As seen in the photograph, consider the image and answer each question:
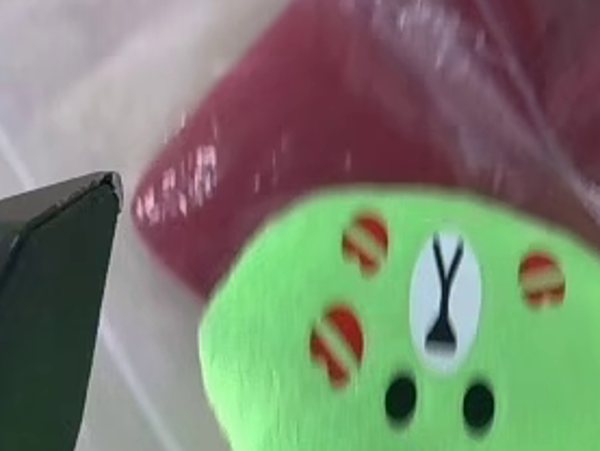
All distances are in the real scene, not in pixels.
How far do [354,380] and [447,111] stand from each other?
0.256 ft

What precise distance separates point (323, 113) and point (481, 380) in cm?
8.6

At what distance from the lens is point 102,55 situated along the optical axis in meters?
0.276

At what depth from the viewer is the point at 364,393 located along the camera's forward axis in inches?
6.27

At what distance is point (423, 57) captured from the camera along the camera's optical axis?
0.213 m

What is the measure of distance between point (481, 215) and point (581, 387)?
0.041m

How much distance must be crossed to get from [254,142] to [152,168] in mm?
35

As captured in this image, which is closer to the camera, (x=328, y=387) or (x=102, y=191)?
(x=102, y=191)

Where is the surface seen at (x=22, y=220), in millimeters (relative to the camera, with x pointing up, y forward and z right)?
(1, 80, -26)

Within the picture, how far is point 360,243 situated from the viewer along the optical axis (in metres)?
0.173

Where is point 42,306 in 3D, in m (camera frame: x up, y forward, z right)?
(-0.007, 0.079, -0.024)

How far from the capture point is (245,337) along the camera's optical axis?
0.173 m

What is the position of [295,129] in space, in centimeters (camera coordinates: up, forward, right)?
(2.5, 21.6, -0.1)

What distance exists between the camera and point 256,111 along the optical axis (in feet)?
0.736

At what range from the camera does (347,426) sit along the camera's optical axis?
15.8cm

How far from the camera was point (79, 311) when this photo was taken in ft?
0.291

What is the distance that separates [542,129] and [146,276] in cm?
11.4

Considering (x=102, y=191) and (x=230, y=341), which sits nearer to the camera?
(x=102, y=191)

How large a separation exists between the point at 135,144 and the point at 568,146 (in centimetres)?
12.6

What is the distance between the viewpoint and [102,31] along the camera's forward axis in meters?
0.282
